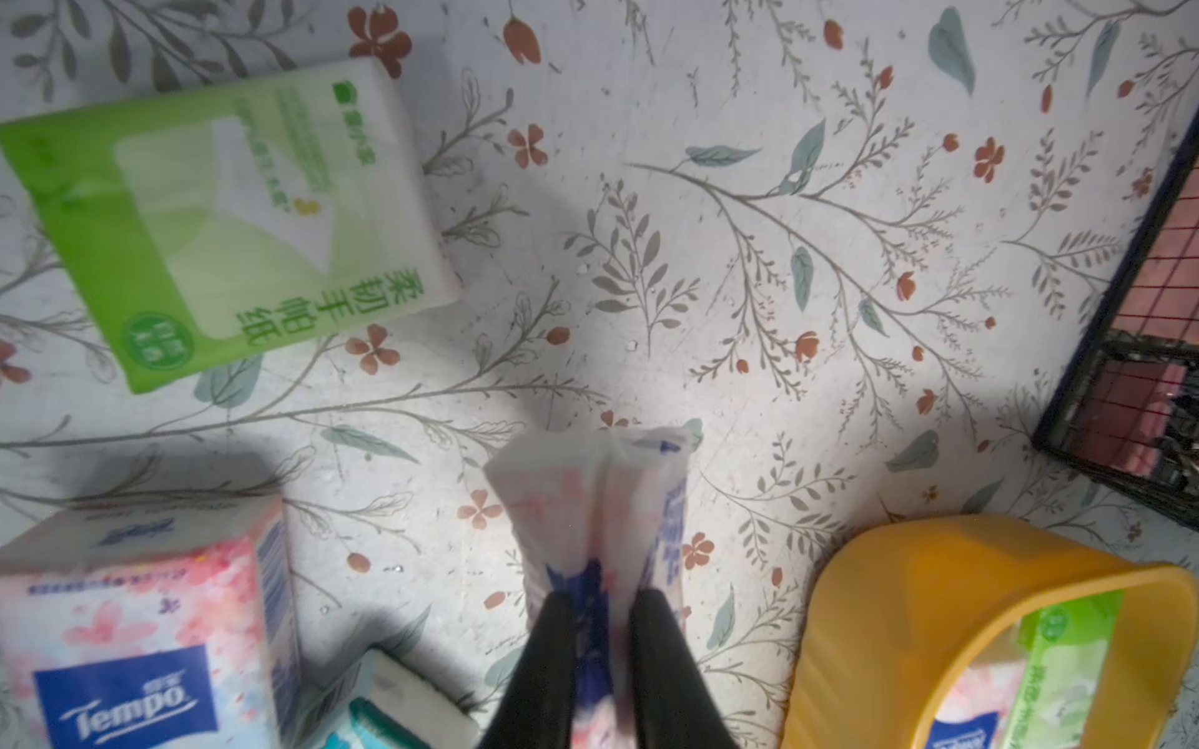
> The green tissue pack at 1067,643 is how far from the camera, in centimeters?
16.1
